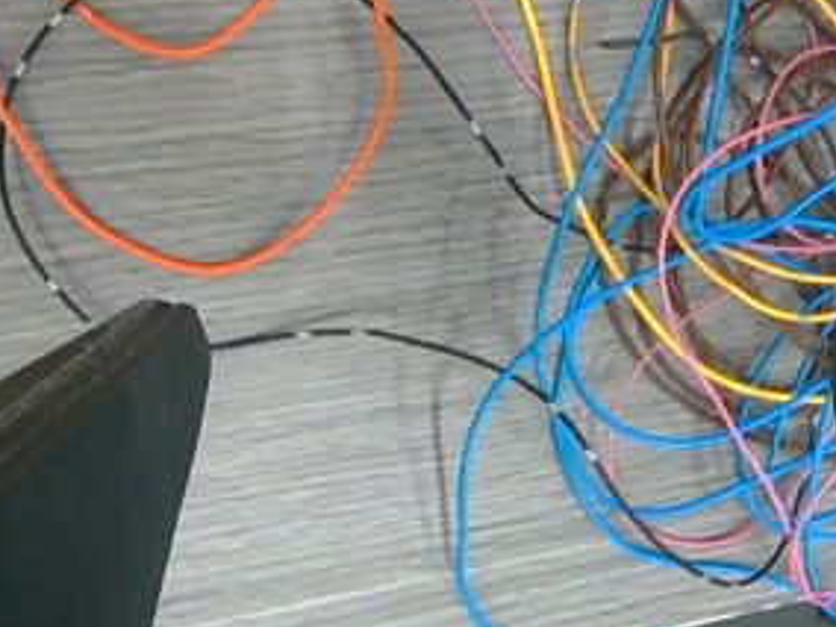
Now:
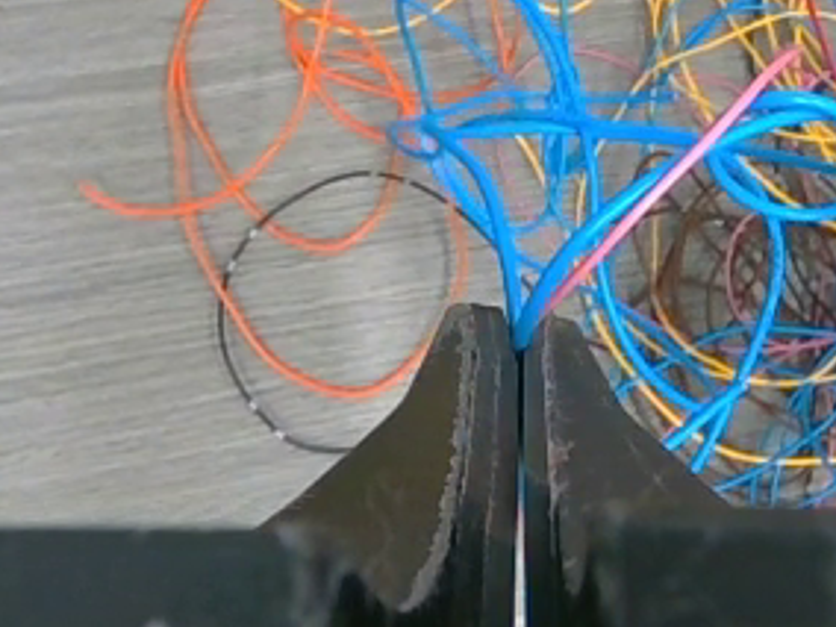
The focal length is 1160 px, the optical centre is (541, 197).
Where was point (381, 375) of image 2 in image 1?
[251, 245]
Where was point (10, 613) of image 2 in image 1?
on the gripper
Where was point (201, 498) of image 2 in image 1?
out of view
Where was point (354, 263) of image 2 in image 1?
[218, 77]
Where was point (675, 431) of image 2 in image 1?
[661, 351]
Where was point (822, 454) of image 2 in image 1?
out of view
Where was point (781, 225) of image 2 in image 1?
out of view
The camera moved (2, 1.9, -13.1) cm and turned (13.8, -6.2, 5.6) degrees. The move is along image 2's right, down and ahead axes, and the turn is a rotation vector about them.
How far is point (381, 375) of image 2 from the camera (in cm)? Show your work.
Match in image 1: (251, 245)
Lens distortion: small
Corrected for the turn = (251, 245) rotated by (-13.8, 6.2, -5.6) degrees = (392, 552)
Disparity in y = 552 - 375 = 177 px
Pixels from centre = 552 - 197 = 355 px
Depth = (focal length × move down - pixels from centre × move ahead) / disparity = (1160 × 1.9 - 355 × (-13.1)) / 177 = (2204 - (-4650.5)) / 177 = 6854.5 / 177 = 38.7 cm
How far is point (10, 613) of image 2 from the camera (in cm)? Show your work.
Match in image 1: it moves with the camera, so can't triangulate
Depth ≈ 3.2 cm
